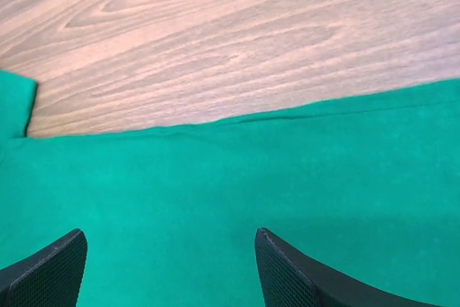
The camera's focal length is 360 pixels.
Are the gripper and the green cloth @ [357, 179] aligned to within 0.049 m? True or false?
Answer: False.
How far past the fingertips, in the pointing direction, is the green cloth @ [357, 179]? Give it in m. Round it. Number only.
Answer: 0.06
